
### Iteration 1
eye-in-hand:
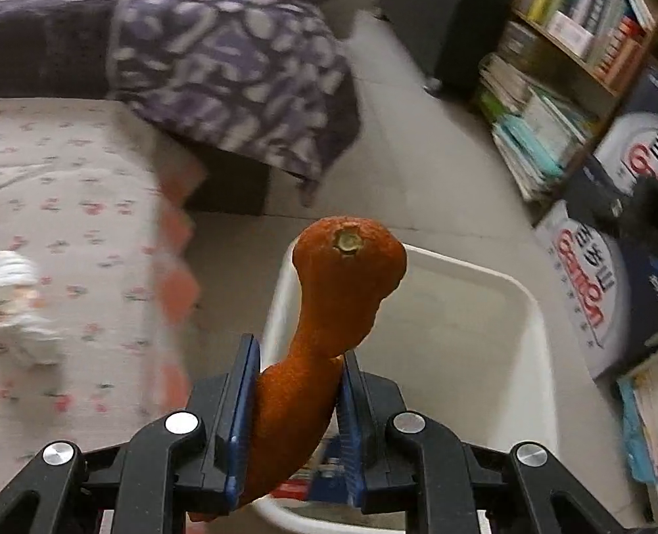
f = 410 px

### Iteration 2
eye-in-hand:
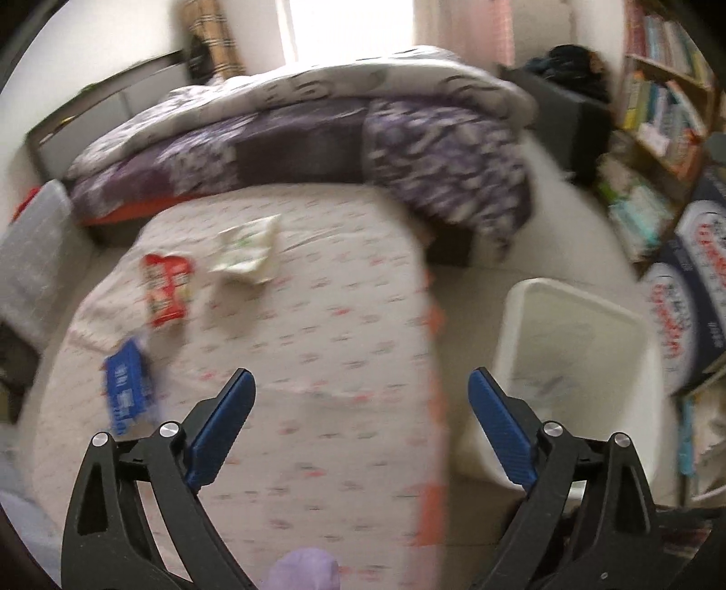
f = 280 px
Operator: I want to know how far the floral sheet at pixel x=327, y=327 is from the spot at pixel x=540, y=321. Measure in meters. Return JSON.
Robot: {"value_m": 0.260}
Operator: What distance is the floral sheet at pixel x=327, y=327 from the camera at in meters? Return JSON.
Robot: {"value_m": 0.264}
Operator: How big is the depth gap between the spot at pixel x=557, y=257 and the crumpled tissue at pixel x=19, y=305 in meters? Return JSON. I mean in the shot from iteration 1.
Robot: {"value_m": 0.579}
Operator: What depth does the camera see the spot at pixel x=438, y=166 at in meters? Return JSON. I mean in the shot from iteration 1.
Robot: {"value_m": 0.910}
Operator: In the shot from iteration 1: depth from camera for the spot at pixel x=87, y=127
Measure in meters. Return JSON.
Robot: {"value_m": 0.326}
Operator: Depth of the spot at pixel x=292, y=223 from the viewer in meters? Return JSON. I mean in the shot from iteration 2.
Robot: {"value_m": 0.364}
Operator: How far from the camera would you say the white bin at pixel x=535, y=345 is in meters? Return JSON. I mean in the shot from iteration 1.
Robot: {"value_m": 0.312}
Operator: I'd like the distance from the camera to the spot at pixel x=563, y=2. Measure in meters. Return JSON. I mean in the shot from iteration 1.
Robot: {"value_m": 0.729}
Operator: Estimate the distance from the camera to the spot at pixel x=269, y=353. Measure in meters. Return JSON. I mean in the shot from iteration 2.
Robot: {"value_m": 0.254}
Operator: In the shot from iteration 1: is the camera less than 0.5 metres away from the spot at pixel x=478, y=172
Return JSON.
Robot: {"value": false}
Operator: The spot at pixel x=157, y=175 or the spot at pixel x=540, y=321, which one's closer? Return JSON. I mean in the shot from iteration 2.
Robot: {"value": "spot at pixel x=540, y=321"}
